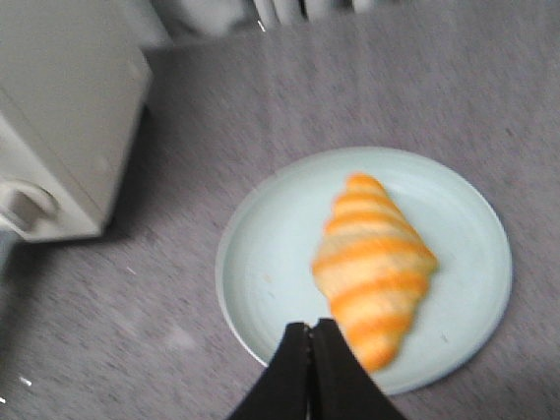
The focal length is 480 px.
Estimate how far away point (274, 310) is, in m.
0.349
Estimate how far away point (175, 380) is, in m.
0.333
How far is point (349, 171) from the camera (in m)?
0.400
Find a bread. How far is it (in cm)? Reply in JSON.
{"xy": [375, 265], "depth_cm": 30.7}
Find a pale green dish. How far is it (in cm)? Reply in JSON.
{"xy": [268, 290], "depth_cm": 35.9}
